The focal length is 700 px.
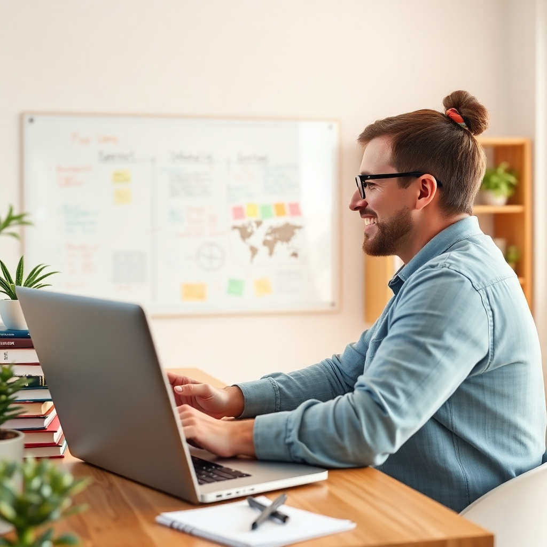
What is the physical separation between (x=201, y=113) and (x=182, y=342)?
3.79 feet

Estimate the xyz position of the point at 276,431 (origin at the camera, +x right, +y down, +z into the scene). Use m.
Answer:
(0.01, 0.25, 1.10)

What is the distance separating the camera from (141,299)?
3.50 meters

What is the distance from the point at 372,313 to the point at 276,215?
0.71 m

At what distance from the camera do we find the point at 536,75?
3.66 meters

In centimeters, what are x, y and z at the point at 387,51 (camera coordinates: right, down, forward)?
(60, -118, 372)

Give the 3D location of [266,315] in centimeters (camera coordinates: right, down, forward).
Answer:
(-3, 22, 365)

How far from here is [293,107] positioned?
3643 mm

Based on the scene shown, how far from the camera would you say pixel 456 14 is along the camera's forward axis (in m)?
3.80

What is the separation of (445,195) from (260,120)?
7.26 ft

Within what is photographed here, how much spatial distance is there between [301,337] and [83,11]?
194cm

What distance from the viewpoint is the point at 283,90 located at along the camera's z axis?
362 cm

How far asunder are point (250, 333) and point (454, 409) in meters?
2.42

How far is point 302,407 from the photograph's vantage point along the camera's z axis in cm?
111

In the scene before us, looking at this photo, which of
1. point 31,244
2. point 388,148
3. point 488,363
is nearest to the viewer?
point 488,363

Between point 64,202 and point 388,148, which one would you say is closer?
point 388,148

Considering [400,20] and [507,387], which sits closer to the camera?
[507,387]

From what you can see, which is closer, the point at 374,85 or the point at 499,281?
the point at 499,281

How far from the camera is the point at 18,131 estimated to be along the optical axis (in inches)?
133

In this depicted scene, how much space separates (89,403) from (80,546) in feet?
0.98

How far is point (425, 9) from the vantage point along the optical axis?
12.4ft

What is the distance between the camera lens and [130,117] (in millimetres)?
3463

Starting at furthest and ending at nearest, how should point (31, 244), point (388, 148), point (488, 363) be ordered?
point (31, 244)
point (388, 148)
point (488, 363)
